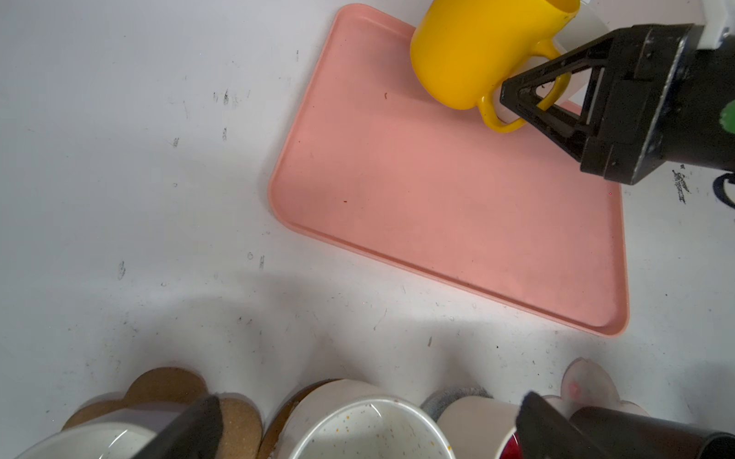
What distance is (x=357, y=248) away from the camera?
277mm

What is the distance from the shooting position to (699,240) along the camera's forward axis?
404mm

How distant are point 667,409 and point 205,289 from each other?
456 millimetres

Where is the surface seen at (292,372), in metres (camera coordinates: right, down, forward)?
(-0.058, 0.103, 0.239)

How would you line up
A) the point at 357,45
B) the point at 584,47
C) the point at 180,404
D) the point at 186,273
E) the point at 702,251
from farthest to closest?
1. the point at 702,251
2. the point at 357,45
3. the point at 186,273
4. the point at 180,404
5. the point at 584,47

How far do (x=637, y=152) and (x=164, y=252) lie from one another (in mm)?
310

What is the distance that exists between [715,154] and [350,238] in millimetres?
229

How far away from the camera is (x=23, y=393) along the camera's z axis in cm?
19.6

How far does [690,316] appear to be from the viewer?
0.361 meters

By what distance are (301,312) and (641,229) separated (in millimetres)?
419

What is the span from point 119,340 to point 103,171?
0.126 meters

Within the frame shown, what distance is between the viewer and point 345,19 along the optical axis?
0.355m

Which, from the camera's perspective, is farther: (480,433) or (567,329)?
(567,329)

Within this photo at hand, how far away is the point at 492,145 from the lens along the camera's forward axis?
356 millimetres

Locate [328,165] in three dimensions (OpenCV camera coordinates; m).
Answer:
(-0.037, -0.057, 0.295)

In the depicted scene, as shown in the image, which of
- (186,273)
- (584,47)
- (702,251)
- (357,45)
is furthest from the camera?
(702,251)

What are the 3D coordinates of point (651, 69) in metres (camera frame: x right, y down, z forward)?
(0.135, -0.071, 0.148)

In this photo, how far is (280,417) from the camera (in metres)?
0.224

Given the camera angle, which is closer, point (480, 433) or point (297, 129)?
point (480, 433)

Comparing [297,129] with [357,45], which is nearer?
[297,129]

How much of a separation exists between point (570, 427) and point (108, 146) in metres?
0.335

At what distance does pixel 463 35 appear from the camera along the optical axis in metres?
0.214

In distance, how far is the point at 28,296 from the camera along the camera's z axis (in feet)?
0.694
